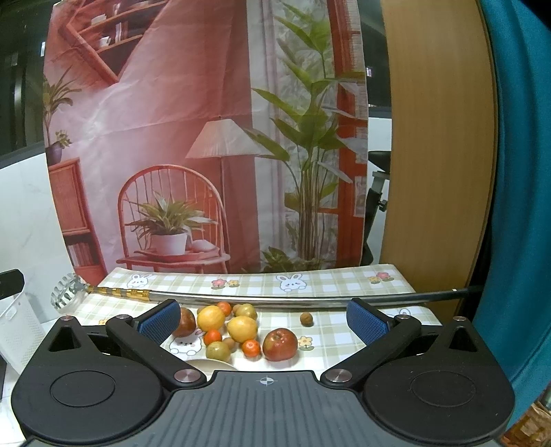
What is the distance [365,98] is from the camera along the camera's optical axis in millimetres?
727

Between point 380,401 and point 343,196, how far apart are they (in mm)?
879

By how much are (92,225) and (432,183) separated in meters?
1.18

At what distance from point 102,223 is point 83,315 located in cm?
43.7

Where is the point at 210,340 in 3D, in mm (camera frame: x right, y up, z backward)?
(-108, -197, -479)

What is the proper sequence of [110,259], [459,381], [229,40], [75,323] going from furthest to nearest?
[110,259] > [229,40] > [75,323] > [459,381]

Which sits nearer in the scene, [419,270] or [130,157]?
[419,270]

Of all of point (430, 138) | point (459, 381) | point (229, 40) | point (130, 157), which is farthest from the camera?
point (130, 157)

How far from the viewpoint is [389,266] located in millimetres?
743

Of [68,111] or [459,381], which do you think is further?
[68,111]

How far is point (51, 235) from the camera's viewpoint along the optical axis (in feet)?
3.34

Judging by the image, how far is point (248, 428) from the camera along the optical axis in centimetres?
4.1

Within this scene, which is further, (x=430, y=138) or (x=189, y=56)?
(x=189, y=56)

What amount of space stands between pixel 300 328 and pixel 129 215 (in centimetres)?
72.8

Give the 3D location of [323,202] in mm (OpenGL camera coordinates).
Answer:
(203, 134, -874)

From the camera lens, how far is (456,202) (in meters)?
0.52

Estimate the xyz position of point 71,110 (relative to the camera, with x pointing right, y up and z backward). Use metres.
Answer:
(-0.737, 0.501, -0.681)

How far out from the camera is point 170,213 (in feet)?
2.87

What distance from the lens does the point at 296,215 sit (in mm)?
893

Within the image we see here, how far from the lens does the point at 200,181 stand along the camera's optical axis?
0.83 meters

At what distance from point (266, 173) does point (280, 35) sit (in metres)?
0.48

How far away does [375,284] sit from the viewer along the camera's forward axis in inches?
25.92

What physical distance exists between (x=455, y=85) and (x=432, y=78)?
0.233ft
